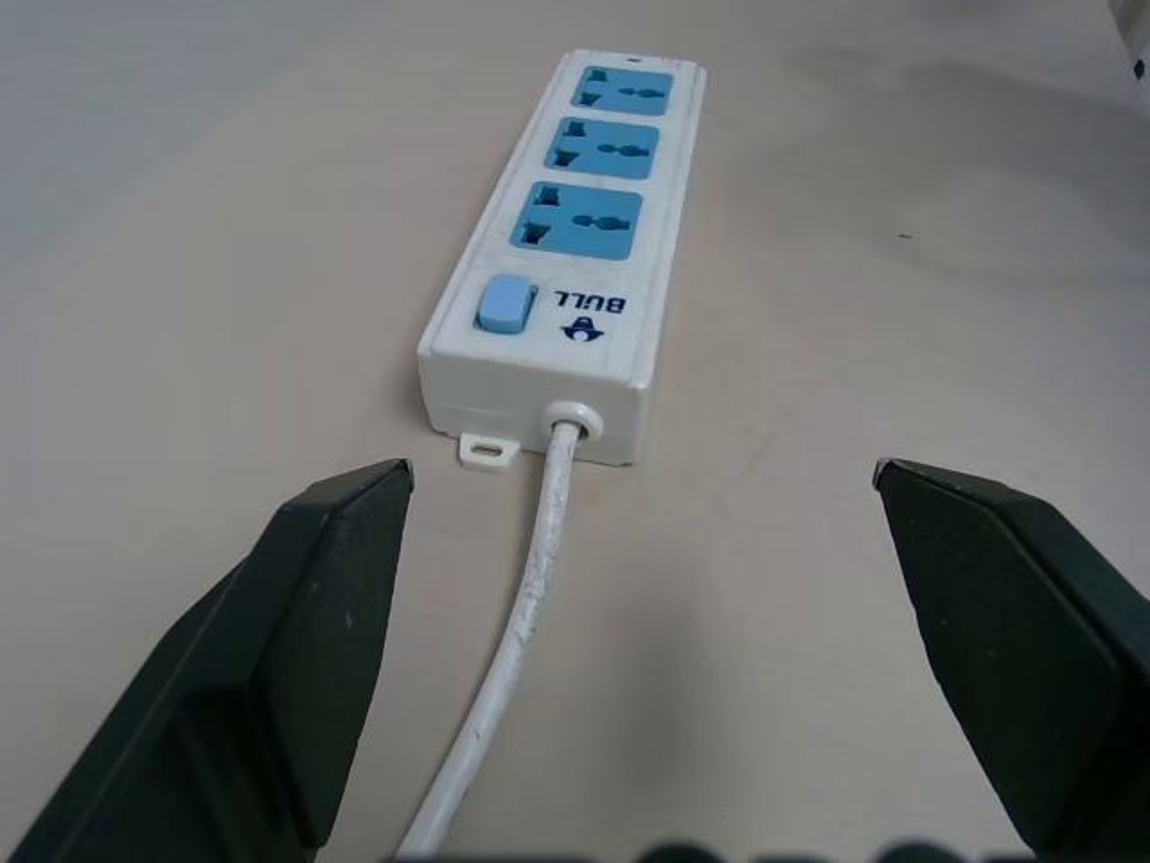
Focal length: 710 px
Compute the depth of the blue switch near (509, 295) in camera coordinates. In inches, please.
The camera is 6.8 inches from the blue switch near (509, 295).
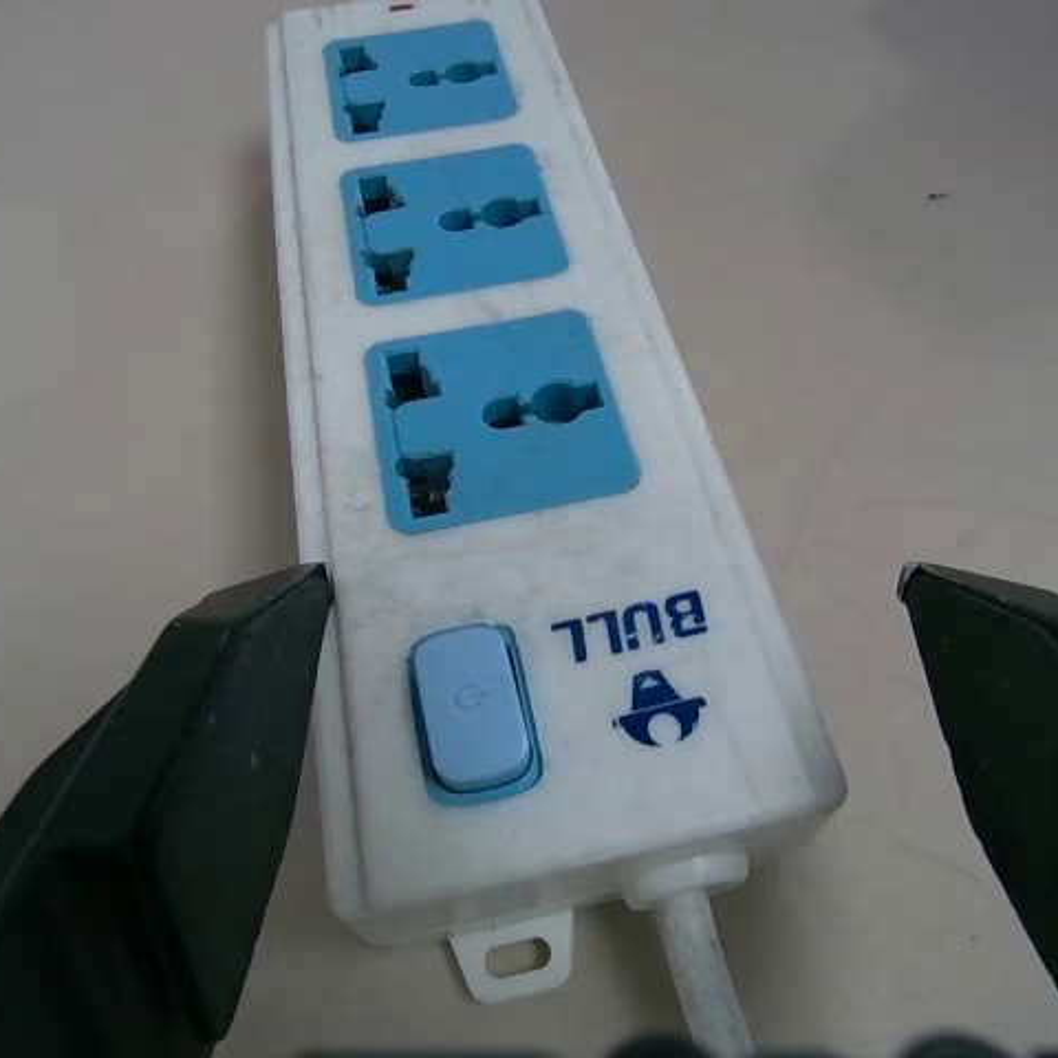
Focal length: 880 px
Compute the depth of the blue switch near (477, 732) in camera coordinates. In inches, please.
The camera is 3.8 inches from the blue switch near (477, 732).
